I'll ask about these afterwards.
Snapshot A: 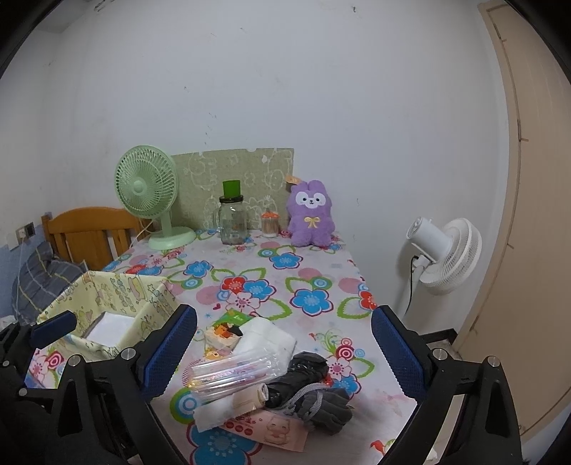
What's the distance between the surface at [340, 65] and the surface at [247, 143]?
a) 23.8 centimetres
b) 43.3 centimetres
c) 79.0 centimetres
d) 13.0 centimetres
b
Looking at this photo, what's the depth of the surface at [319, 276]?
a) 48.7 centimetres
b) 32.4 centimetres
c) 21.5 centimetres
a
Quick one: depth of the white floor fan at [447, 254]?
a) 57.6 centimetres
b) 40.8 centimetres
a
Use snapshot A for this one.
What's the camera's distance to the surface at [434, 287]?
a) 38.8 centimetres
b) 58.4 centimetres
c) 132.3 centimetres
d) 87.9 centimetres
b
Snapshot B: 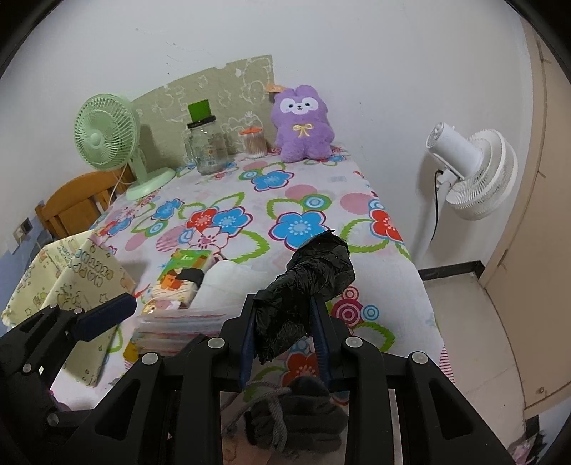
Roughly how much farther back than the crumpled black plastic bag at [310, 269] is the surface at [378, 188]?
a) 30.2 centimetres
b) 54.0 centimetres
b
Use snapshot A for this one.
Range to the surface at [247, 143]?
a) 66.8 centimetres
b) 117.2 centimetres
a
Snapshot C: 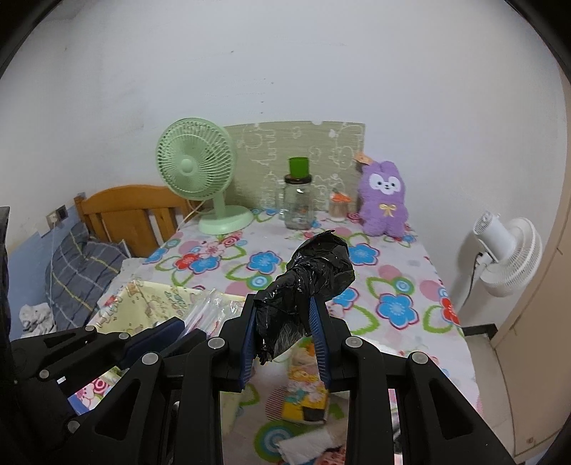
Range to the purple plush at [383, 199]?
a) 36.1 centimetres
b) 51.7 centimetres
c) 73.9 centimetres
b
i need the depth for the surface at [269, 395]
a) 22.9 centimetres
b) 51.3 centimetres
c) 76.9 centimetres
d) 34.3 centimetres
a
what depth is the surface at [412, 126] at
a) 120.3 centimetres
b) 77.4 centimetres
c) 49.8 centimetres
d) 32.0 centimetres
c
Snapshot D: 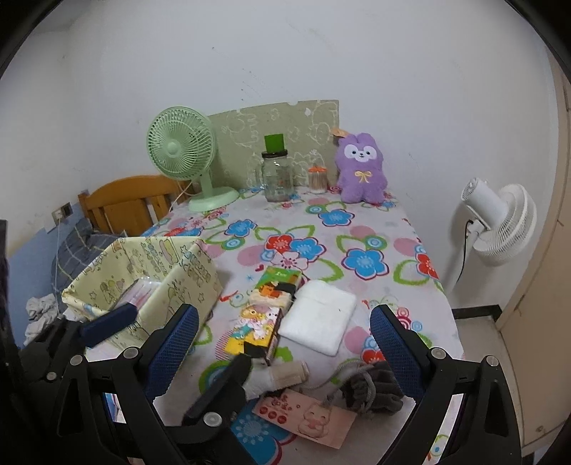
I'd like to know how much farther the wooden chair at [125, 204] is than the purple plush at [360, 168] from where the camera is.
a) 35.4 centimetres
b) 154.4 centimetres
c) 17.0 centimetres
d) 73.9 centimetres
a
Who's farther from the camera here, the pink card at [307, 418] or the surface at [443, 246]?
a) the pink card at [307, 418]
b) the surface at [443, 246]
b
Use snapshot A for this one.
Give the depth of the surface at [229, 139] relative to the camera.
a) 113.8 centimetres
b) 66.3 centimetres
b
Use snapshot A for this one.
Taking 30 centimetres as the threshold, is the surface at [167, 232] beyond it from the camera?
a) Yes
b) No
a
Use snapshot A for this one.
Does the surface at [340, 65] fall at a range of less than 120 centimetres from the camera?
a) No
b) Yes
b
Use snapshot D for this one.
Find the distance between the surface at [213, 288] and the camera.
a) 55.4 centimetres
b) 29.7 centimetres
b
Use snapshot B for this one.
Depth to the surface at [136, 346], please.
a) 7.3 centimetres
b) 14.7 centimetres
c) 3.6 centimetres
b
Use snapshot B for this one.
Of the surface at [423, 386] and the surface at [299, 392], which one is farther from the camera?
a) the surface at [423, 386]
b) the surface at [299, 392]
b
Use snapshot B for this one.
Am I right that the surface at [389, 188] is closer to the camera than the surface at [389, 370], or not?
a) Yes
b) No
b
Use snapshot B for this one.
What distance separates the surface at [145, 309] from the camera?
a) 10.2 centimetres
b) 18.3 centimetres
b
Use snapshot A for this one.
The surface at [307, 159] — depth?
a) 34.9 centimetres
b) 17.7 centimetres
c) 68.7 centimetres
c
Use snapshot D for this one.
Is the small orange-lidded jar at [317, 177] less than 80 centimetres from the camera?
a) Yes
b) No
a
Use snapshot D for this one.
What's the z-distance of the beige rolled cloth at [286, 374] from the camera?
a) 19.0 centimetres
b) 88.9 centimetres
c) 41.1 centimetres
a
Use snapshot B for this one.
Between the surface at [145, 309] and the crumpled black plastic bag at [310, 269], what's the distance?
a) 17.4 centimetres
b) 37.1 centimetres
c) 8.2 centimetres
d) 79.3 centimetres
a
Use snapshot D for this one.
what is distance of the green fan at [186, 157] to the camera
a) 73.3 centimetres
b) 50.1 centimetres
b
